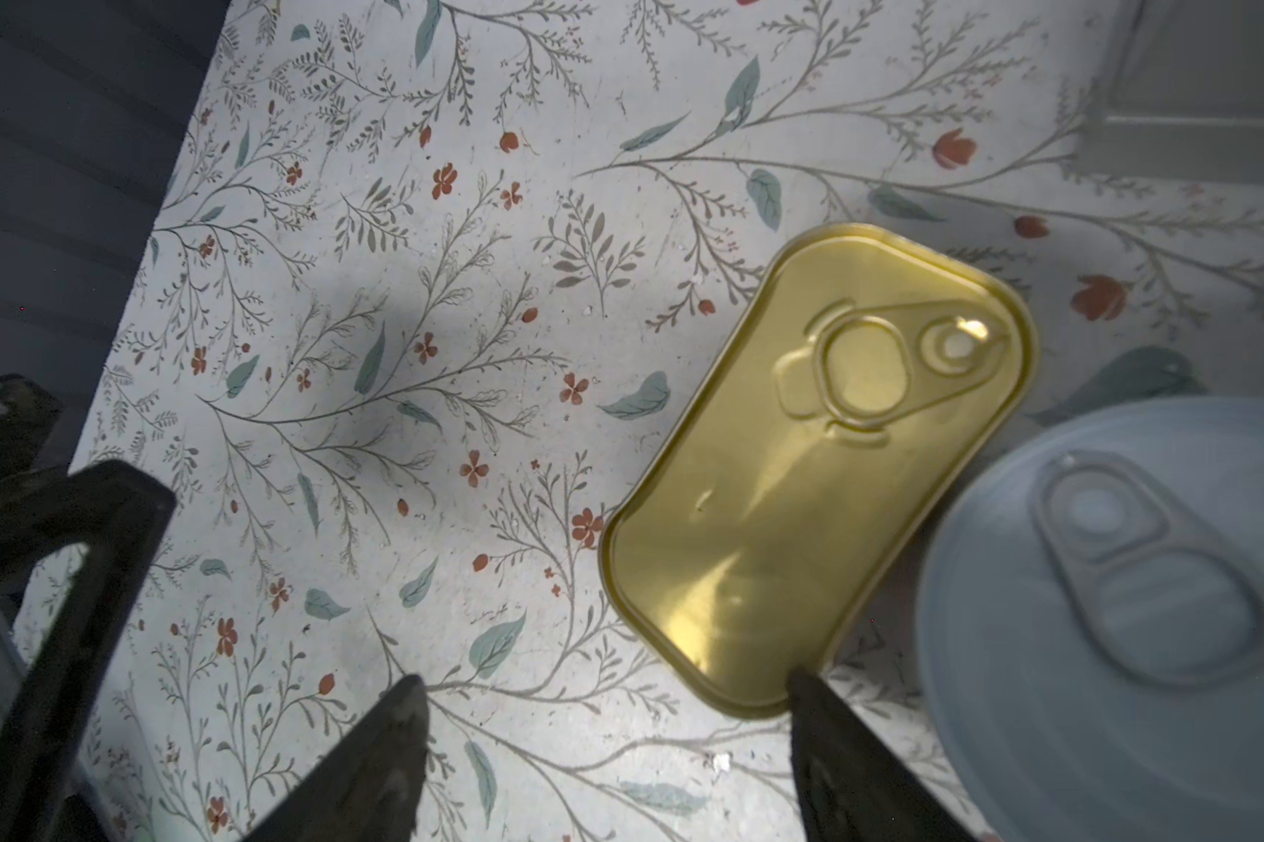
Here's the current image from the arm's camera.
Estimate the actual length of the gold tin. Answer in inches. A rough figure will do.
~4 inches.

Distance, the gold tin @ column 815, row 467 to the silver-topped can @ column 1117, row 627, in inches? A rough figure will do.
~2 inches.

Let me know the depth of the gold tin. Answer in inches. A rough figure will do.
~4 inches.

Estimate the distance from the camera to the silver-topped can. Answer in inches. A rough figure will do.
~3 inches.

